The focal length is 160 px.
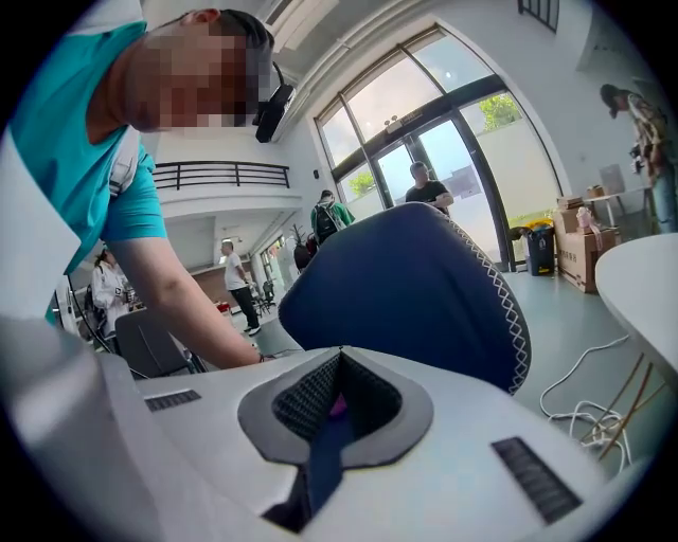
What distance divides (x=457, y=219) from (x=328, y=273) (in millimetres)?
2407

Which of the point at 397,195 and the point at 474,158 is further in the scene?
the point at 397,195

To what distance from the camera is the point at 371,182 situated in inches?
104.75

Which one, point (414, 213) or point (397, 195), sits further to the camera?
point (397, 195)

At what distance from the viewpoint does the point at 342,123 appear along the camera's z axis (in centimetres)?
262.8

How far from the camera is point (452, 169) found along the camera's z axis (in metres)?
1.764

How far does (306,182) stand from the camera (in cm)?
328.1

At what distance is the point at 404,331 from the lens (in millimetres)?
175

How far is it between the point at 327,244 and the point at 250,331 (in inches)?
107.13

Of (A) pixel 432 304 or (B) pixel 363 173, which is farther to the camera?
(B) pixel 363 173

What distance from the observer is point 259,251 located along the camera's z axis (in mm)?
5903

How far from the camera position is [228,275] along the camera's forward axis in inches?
89.14

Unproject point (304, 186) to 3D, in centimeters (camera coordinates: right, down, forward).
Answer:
(-92.0, -188.8, 335.4)

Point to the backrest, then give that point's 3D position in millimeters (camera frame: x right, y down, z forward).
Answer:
(425, 285), at (88, 18, 163)

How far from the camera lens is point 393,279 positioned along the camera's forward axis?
195 millimetres

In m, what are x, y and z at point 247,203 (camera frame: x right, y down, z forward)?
(-1.945, -1.310, 2.767)

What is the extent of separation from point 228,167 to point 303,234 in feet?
7.442

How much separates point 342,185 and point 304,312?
3.312 metres
